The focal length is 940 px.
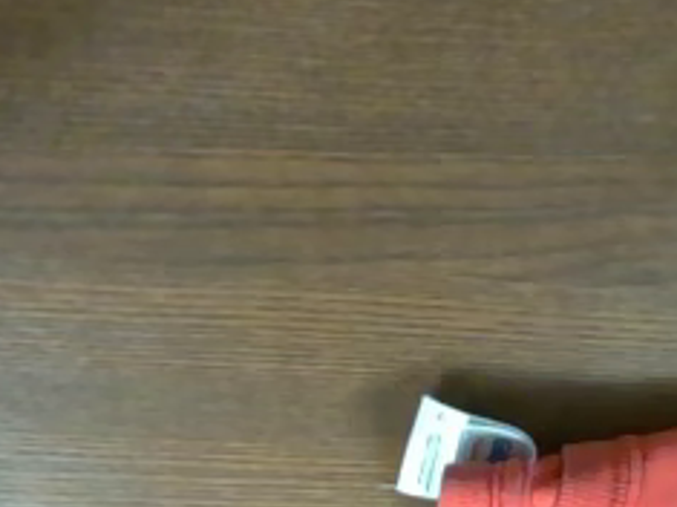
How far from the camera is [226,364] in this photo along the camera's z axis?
0.903 ft

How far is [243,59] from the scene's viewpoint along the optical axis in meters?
0.266

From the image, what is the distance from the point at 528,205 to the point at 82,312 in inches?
4.99

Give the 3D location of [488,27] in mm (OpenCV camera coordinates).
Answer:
(42, -63, 261)

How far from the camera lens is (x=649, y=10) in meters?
0.257

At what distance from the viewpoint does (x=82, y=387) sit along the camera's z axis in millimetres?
278

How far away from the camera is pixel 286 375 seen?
0.275 meters

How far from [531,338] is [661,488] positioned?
2.25 inches

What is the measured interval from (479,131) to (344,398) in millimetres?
86

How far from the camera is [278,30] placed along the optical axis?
26.4cm

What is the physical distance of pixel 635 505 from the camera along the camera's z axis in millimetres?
250

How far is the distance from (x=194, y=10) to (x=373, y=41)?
47mm

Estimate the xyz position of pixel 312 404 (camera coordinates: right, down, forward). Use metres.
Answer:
(-0.006, 0.044, 0.275)

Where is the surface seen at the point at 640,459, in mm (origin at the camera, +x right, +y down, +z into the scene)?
(86, 59, 254)

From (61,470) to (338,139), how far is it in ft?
0.398

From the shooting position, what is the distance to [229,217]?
0.270 m

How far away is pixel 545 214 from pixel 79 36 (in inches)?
5.25

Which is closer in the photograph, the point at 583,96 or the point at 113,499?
the point at 583,96

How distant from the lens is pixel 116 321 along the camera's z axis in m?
0.275
